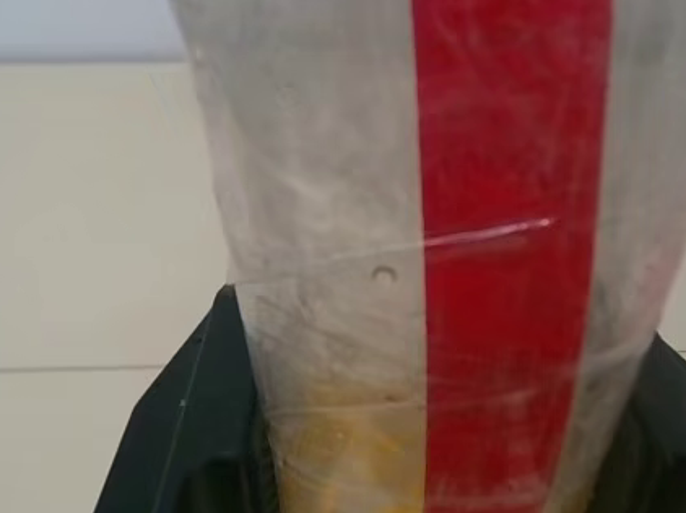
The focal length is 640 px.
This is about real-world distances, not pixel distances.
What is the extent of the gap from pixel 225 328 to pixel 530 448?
34mm

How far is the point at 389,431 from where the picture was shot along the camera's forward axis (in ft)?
0.205

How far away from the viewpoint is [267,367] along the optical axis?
0.221ft

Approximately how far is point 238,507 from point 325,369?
1.5 cm

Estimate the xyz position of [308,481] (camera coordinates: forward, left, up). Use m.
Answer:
(0.067, 0.004, -0.023)

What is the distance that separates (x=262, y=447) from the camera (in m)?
0.065

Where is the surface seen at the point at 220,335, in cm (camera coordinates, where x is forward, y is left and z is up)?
(7.1, 1.3, -0.9)

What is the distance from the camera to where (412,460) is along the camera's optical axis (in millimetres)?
63

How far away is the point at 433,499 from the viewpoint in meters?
0.064

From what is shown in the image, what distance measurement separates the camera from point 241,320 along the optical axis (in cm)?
7.1

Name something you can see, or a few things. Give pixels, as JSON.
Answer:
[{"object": "red strip", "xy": [499, 153]}]

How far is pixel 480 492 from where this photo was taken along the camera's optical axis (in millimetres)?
63

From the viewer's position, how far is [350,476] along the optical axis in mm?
65
